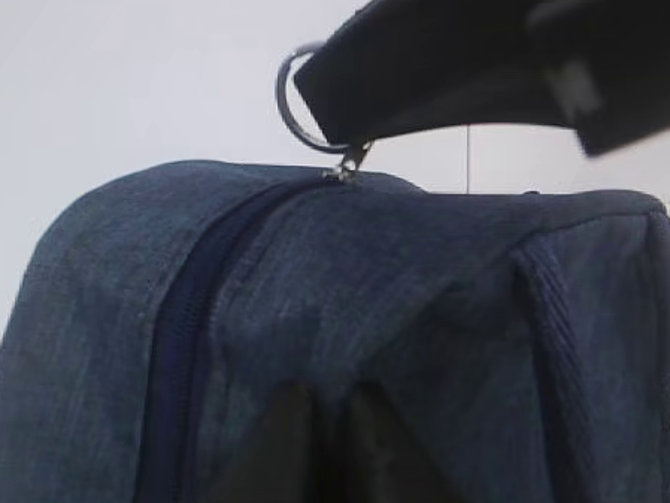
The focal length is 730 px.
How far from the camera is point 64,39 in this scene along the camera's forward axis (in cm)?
40.8

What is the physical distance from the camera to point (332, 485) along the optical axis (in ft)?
0.321

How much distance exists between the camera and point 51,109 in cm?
41.8

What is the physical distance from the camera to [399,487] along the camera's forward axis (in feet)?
0.285

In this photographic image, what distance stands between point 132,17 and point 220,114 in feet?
0.265

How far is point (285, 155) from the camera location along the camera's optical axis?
51.0 cm

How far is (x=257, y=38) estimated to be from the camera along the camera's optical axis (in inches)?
18.37

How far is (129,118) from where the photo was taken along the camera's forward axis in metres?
0.442

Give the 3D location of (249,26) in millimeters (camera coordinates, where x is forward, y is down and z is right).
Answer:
(461, -142, -54)

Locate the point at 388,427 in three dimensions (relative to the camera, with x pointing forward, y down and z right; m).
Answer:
(0.098, 0.023, 0.007)

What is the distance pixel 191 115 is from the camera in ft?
1.516

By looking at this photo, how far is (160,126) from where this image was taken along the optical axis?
45.4 centimetres

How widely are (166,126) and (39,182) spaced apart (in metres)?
0.083

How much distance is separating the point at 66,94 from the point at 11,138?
0.039 metres

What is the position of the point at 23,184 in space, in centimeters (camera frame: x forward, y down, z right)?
(42.7, -3.9, -18.3)
